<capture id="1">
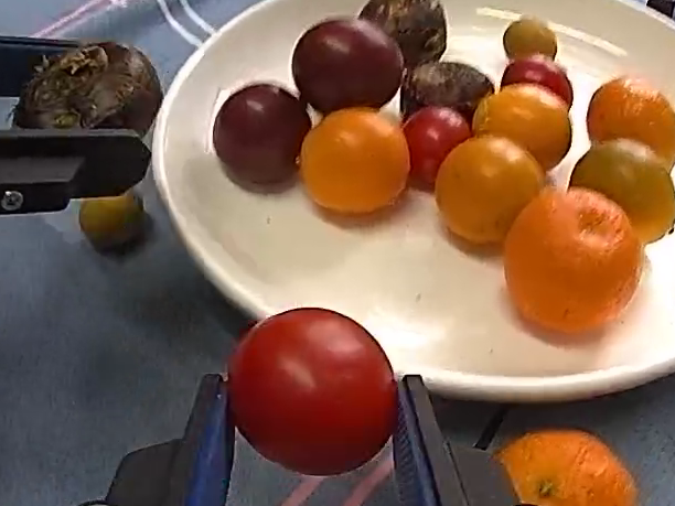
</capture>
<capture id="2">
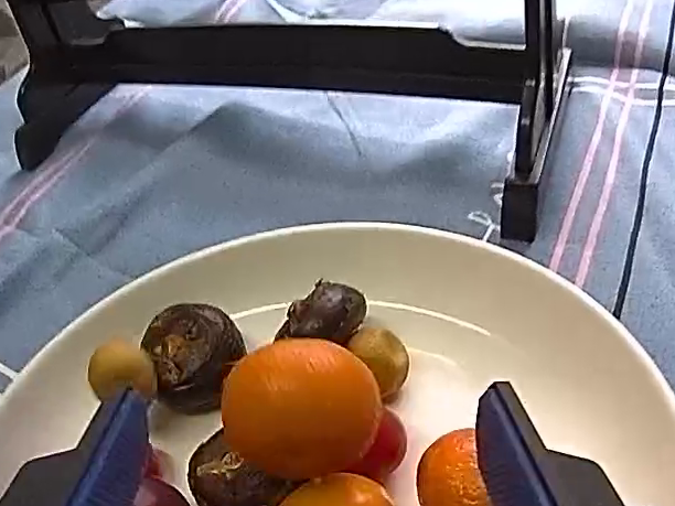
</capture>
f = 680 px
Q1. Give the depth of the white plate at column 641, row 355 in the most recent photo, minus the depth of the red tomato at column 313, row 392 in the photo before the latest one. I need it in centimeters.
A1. 9.3 cm

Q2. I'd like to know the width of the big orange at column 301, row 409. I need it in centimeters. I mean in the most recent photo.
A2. 4.7 cm

